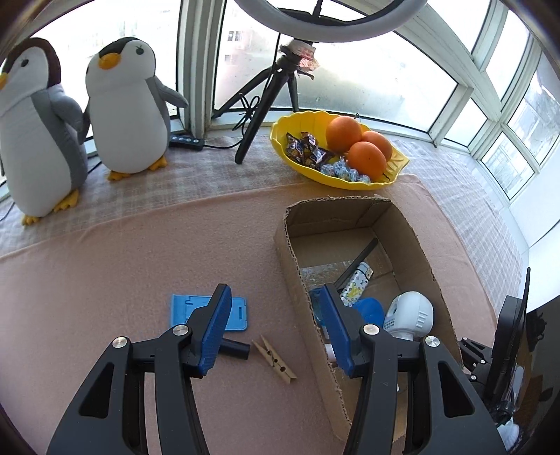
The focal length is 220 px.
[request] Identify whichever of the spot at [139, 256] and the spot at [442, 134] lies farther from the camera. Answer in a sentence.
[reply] The more distant is the spot at [442, 134].
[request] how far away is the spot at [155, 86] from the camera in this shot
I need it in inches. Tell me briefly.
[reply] 8.0 inches or so.
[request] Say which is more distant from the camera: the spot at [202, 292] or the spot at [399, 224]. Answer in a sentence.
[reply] The spot at [399, 224] lies farther out.
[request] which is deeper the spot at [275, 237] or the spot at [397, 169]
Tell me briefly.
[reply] Looks like the spot at [397, 169].
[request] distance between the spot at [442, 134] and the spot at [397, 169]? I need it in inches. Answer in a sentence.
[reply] They're about 23.0 inches apart.
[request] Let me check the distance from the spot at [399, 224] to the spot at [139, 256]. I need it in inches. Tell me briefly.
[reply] Straight line: 13.0 inches.
